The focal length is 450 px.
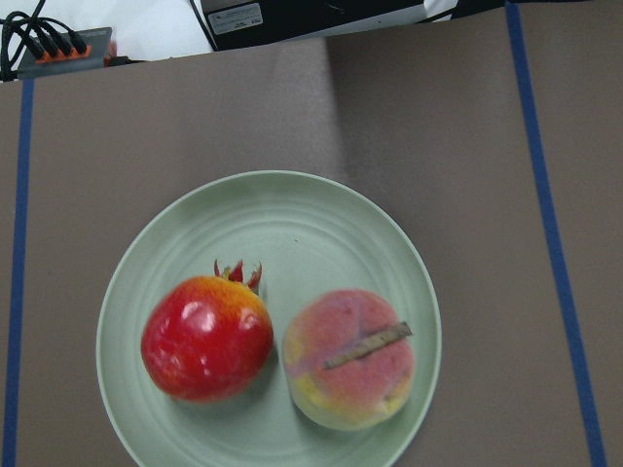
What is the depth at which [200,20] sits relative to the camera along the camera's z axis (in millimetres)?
494

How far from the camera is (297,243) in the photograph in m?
0.330

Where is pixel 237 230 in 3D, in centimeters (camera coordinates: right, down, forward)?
(-5.5, -0.1, 33.2)

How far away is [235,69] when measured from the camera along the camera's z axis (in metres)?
0.370

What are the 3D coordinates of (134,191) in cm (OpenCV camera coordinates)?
(-13.9, -3.2, 35.3)

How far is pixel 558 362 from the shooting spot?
30.6 centimetres

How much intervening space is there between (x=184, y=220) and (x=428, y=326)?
0.603ft

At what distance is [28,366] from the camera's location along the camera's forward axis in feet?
1.077

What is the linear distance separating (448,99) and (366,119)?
0.216 ft

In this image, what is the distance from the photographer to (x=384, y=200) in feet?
1.108

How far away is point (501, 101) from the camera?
0.349 metres

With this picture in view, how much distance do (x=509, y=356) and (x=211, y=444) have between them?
0.211m

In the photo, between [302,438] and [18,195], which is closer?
[302,438]

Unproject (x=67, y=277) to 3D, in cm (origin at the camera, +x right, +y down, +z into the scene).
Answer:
(-18.5, 3.5, 34.1)

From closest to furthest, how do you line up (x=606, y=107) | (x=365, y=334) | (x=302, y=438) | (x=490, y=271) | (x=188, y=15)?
1. (x=365, y=334)
2. (x=302, y=438)
3. (x=490, y=271)
4. (x=606, y=107)
5. (x=188, y=15)

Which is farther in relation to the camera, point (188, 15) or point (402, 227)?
point (188, 15)

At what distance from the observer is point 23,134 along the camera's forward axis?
36.9cm

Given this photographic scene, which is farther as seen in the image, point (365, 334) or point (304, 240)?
point (304, 240)

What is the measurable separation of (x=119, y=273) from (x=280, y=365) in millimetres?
127

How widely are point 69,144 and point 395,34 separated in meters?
0.281

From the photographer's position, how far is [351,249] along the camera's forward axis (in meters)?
0.324

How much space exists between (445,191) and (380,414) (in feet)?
0.561

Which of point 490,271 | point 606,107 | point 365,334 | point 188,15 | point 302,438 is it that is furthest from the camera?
point 188,15
